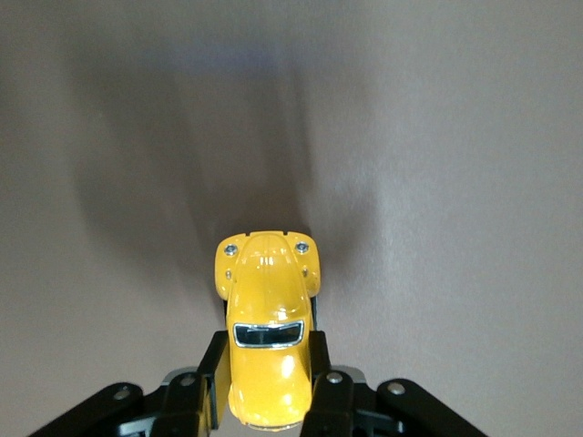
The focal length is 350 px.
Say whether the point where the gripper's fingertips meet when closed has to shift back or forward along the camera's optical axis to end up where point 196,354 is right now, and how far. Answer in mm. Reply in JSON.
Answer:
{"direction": "forward", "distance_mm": 20}

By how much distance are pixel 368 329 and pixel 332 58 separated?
12.7cm

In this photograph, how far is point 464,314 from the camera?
172mm

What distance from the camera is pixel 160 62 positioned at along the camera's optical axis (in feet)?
0.48

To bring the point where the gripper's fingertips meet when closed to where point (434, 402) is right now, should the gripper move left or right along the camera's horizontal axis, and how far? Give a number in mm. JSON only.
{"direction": "right", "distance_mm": 52}

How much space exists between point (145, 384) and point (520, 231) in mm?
205

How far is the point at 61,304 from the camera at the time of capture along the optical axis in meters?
0.18

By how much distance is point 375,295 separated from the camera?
0.562 feet

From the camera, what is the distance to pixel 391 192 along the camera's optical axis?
0.16 metres

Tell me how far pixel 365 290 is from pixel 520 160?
9.0 centimetres

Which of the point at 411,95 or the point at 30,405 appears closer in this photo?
the point at 411,95

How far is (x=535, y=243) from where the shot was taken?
162 mm

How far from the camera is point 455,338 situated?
0.18m

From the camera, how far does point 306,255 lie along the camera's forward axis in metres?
0.14

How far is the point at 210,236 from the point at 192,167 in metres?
0.03

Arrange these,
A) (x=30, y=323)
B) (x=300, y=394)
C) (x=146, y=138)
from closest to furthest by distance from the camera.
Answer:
(x=300, y=394), (x=146, y=138), (x=30, y=323)

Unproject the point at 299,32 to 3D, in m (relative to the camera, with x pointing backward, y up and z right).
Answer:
(-0.142, 0.076, 0.002)

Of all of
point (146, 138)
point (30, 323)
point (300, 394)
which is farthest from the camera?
point (30, 323)

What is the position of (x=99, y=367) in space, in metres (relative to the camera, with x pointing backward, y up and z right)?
(-0.188, -0.079, -0.104)

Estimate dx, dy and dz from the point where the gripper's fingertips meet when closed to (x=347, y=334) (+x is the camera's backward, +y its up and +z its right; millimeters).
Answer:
(-14, 2, 38)

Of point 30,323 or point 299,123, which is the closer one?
point 299,123

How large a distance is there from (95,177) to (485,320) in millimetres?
199

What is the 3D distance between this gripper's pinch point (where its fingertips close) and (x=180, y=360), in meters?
0.06

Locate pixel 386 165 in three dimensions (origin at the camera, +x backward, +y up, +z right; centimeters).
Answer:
(-15.5, 2.4, 4.1)

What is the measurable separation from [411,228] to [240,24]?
115 millimetres

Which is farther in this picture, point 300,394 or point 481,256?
point 481,256

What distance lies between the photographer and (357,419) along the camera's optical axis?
10.4 centimetres
